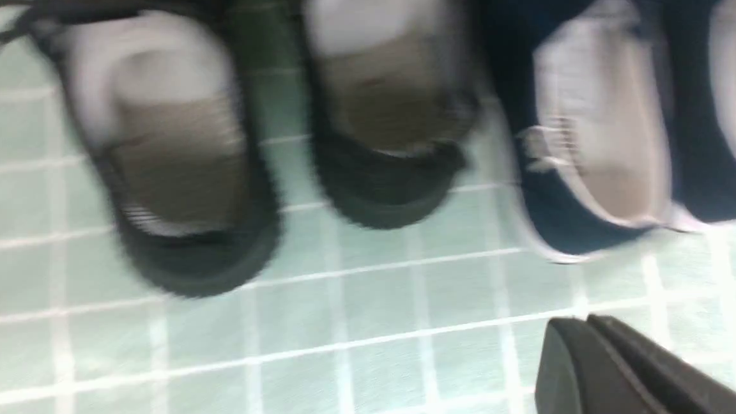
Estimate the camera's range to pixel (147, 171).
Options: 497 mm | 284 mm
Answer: 284 mm
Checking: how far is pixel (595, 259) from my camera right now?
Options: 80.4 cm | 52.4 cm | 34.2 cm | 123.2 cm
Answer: 34.2 cm
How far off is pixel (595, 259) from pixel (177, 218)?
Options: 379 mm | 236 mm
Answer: 236 mm
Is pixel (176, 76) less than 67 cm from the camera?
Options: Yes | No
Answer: Yes
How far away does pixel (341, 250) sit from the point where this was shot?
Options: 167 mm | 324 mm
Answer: 324 mm
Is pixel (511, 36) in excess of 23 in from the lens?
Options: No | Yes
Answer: No
